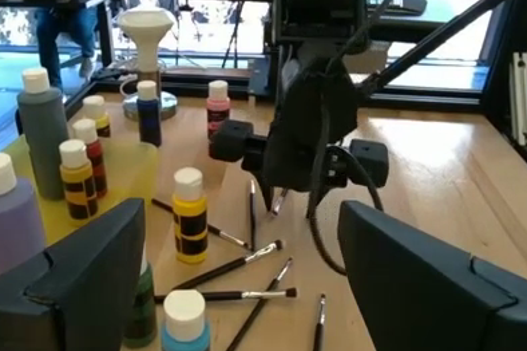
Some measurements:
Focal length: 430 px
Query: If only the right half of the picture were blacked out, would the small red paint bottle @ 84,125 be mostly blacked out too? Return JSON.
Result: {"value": "no"}
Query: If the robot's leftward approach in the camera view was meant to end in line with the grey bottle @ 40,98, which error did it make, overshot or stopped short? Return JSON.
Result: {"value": "stopped short"}
